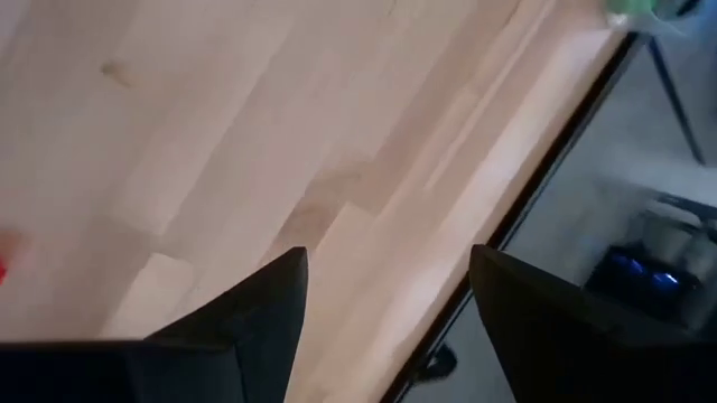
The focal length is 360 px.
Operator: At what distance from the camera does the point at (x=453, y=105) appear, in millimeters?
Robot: 409 mm
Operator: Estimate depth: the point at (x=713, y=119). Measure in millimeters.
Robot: 2533 mm
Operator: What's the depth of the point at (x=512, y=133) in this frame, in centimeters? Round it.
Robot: 47 cm
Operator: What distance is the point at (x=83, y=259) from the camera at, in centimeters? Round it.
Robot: 29 cm
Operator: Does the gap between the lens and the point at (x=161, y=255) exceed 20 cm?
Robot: yes
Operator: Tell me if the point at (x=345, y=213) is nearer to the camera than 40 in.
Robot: yes
